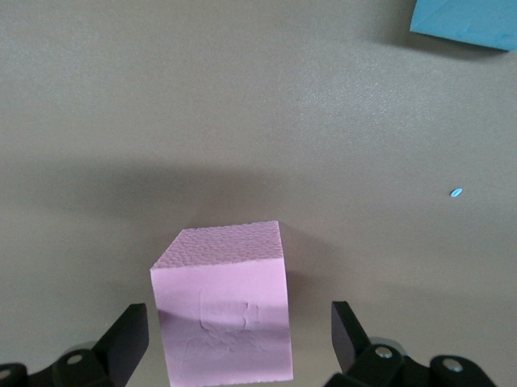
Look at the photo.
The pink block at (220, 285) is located four centimetres from the end effector's fingertips.
